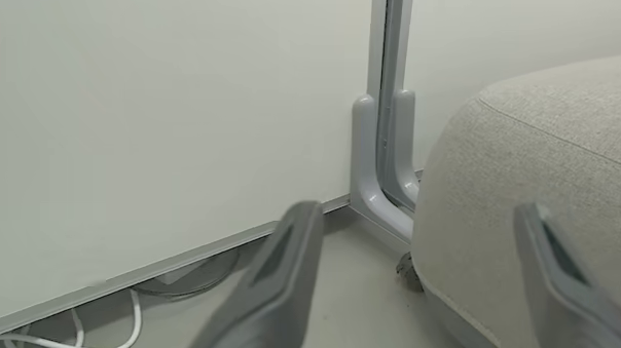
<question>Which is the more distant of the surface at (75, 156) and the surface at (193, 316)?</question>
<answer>Looks like the surface at (193, 316).</answer>
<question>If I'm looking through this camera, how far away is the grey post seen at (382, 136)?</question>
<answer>Roughly 798mm.</answer>
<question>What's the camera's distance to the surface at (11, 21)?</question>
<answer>Roughly 495mm from the viewpoint.</answer>
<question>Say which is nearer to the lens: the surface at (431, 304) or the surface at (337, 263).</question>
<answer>That's the surface at (431, 304).</answer>
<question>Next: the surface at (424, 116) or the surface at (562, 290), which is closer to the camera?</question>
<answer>The surface at (562, 290) is closer to the camera.</answer>
